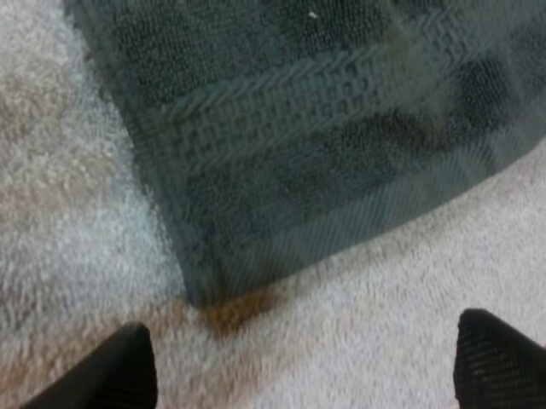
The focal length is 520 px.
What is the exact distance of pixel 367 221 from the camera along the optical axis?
8.13 inches

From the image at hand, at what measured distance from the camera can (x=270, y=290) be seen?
192mm

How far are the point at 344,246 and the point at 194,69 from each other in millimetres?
86

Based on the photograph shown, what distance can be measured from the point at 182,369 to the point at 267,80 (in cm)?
10.4

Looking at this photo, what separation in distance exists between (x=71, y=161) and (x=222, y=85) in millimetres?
55

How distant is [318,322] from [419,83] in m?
0.10

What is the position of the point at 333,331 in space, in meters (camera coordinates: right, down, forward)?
(0.019, 0.046, 0.202)

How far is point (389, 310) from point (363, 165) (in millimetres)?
60

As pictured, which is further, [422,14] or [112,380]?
[422,14]

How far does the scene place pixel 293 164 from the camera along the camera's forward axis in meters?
0.19

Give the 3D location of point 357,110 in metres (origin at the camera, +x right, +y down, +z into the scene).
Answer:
(0.028, -0.039, 0.198)

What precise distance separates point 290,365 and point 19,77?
13.2cm

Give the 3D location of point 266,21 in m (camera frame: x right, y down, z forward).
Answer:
(-0.006, -0.067, 0.182)

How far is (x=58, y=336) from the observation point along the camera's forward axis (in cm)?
16.0

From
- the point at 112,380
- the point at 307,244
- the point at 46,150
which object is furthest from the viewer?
the point at 307,244

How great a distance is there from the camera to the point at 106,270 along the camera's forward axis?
166 millimetres

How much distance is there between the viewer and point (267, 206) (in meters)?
0.19

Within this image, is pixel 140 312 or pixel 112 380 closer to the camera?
pixel 112 380

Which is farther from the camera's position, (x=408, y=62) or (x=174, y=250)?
(x=408, y=62)

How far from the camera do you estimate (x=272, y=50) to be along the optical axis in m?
0.18

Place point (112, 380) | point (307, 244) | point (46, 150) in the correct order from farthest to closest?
point (307, 244), point (46, 150), point (112, 380)

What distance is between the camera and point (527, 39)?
238 mm

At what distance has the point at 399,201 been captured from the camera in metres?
0.21
